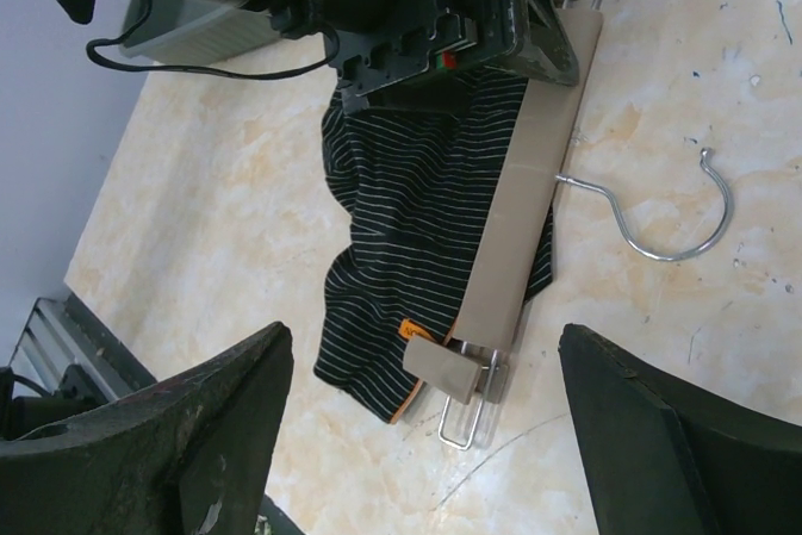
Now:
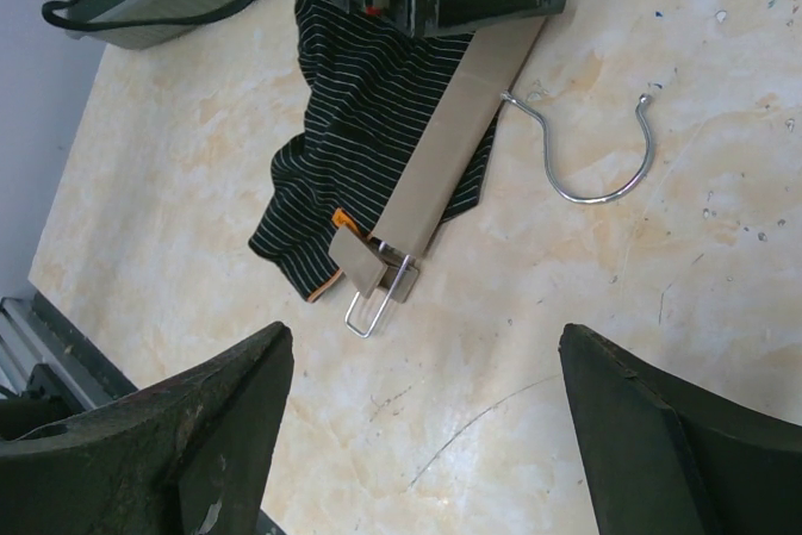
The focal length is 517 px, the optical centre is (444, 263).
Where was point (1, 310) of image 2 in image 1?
[36, 310]
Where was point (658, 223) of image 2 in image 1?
[690, 269]
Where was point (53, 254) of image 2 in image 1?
[90, 259]
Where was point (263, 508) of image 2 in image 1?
[293, 518]
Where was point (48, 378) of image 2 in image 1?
[81, 379]
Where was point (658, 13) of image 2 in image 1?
[695, 73]
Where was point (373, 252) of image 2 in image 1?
moved
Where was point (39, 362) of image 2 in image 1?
[72, 363]
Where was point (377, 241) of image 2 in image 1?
moved
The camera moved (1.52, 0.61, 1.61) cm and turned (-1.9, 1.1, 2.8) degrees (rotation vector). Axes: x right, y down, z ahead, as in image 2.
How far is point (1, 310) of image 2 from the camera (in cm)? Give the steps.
Same point in image 1: (36, 310)
Lens distortion: small
With the camera's turn undone = (36, 310) rotated by (1.9, -1.1, -2.8) degrees = (23, 314)
Disparity in x = 23 - 1 = 22 px
Pixels from centre = 23 - 444 = -421 px
Depth = (focal length · move right - pixels from centre · move ahead) / disparity = (517 · 1.52 - (-421) · 1.61) / 22 = (785.84 - (-677.81)) / 22 = 1463.65 / 22 = 66.5 cm
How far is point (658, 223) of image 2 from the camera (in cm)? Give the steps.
Same point in image 1: (690, 269)
Lens distortion: small
With the camera's turn undone = (690, 269) rotated by (1.9, -1.1, -2.8) degrees = (678, 240)
Disparity in x = 678 - 658 = 20 px
Pixels from centre = 678 - 444 = 234 px
Depth = (focal length · move right - pixels from centre · move ahead) / disparity = (517 · 1.52 - 234 · 1.61) / 20 = (785.84 - 376.74) / 20 = 409.1 / 20 = 20.5 cm
